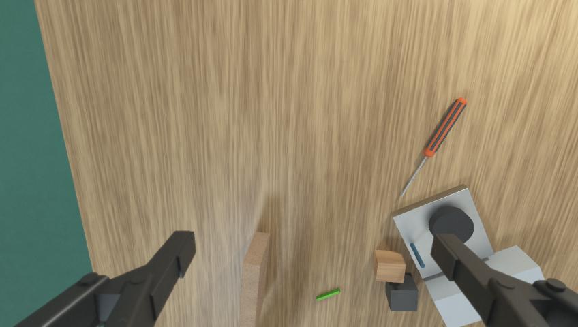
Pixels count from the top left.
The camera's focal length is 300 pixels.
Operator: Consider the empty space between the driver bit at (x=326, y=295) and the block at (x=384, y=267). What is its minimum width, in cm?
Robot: 6
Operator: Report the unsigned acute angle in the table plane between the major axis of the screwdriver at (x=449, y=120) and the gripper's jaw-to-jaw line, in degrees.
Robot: 67
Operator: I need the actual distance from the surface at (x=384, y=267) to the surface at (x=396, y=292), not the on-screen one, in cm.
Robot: 4
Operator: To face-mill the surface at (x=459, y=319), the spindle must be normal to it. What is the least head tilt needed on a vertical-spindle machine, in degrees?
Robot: 0
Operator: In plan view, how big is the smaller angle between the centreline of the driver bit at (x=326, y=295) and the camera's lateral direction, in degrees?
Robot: 30
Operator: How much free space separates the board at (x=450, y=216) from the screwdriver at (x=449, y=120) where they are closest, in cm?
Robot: 2
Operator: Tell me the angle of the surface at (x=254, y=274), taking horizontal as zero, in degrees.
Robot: 0
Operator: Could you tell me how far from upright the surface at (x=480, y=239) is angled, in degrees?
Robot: 90
